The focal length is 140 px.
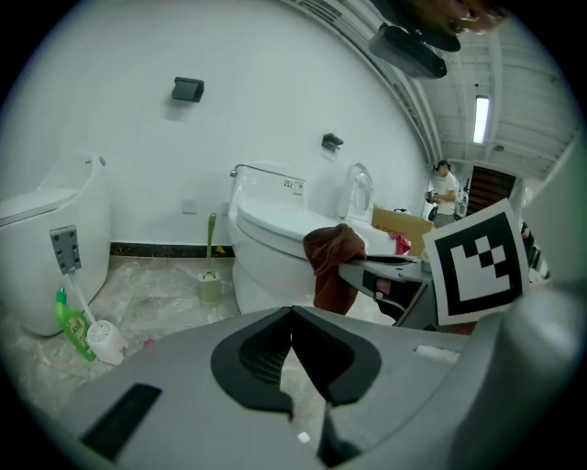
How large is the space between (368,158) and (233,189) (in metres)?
1.583

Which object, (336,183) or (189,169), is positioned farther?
(336,183)

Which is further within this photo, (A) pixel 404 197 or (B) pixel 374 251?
(A) pixel 404 197

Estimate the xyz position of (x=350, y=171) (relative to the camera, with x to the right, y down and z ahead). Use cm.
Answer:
(49.9, -54.5, 106.3)

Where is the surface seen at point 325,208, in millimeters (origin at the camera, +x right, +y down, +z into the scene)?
(317, -253, 1291)

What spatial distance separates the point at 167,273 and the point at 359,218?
4.744 ft

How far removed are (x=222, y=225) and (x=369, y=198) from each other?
1.262m

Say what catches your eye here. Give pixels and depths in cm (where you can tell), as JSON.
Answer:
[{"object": "toilet brush", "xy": [209, 276], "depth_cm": 54.9}, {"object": "green bottle", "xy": [69, 320]}]

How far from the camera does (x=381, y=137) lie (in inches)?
55.25

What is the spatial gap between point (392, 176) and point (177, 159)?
2556 millimetres

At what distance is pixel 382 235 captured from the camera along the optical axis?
790mm

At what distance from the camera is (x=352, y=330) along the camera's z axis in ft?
0.214

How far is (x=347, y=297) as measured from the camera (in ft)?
0.602

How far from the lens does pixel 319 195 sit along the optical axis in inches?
47.81

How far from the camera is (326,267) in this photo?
0.173 m

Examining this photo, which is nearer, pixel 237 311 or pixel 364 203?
pixel 237 311

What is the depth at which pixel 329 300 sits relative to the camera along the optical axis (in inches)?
7.40

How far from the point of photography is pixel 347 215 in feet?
3.466
